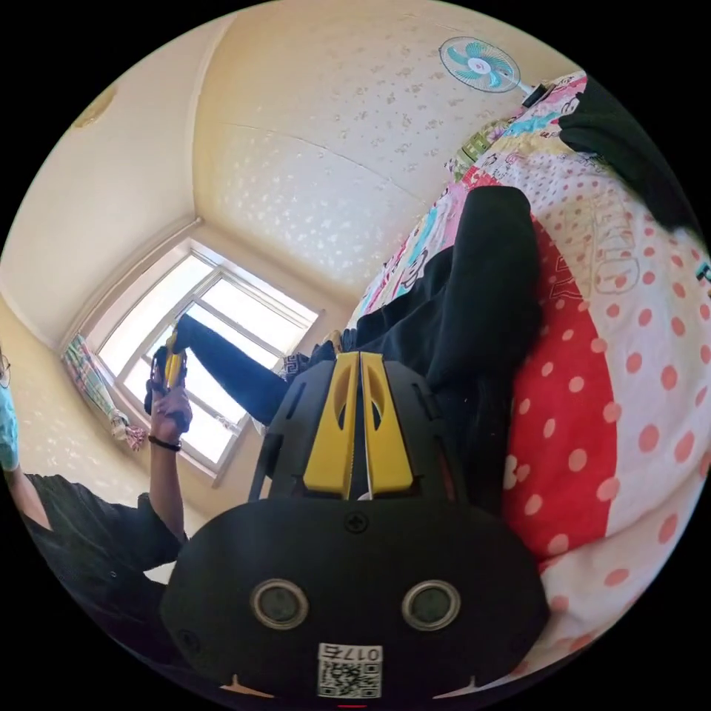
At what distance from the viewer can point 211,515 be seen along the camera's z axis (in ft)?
3.892

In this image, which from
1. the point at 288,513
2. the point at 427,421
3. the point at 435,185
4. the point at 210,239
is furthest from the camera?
the point at 210,239

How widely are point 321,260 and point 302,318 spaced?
653 millimetres

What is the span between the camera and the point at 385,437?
0.073 metres

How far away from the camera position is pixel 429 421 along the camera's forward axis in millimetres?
77

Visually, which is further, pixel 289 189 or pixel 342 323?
pixel 342 323

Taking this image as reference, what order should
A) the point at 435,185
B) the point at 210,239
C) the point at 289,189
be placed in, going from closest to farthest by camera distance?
the point at 435,185
the point at 289,189
the point at 210,239

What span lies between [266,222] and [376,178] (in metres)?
1.158

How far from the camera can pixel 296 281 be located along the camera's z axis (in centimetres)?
211.3

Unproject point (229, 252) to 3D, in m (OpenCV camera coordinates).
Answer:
(-1.429, -1.248, 1.899)

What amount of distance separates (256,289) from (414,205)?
5.874ft

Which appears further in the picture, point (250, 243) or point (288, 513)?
point (250, 243)

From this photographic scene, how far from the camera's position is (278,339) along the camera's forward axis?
2074 mm

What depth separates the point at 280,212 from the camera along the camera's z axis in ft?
4.928

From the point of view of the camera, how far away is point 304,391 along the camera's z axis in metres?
0.091

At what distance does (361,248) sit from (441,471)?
1830 mm

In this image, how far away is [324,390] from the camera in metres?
0.091

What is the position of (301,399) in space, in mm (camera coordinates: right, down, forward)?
(-24, 15, 86)

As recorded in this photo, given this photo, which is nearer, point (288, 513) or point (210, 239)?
point (288, 513)

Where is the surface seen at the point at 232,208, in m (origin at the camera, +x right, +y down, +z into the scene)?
(-1.292, -1.609, 1.570)

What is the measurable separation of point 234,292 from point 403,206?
1.911 metres

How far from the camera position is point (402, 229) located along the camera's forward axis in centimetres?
132.1

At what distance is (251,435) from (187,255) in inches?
91.08
